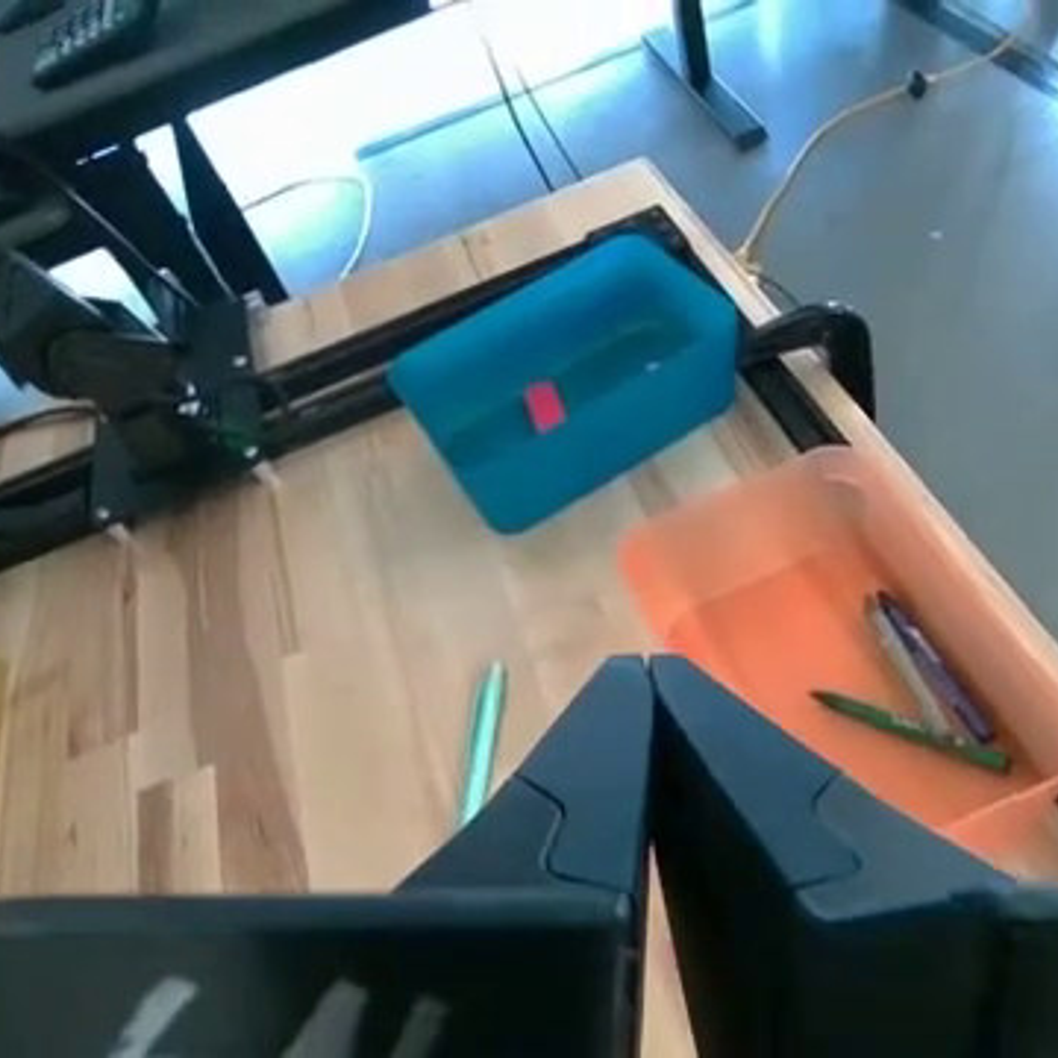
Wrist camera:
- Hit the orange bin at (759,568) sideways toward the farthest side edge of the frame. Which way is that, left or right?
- Left
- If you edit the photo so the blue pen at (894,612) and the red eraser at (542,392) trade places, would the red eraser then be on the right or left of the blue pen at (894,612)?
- Right
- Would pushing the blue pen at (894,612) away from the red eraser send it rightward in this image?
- Yes
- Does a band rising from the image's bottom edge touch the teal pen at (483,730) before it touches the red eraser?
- Yes
